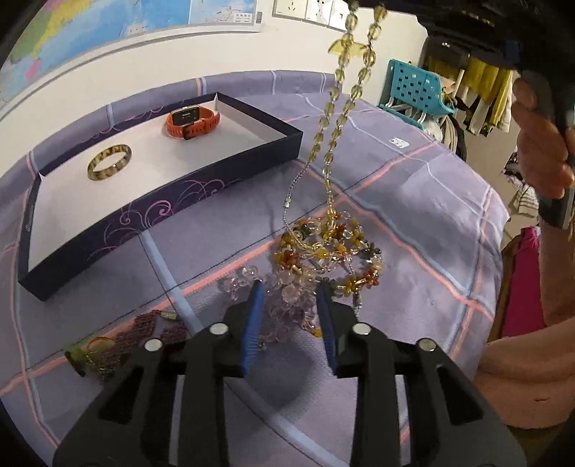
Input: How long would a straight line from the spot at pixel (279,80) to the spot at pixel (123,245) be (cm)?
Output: 45.8 centimetres
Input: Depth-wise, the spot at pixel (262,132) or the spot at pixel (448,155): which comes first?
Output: That's the spot at pixel (262,132).
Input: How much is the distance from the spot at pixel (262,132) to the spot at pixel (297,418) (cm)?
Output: approx 28.1 centimetres
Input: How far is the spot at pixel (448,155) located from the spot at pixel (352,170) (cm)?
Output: Estimated: 28.4 centimetres.
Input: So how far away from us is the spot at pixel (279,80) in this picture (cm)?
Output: That's 41.0 centimetres.
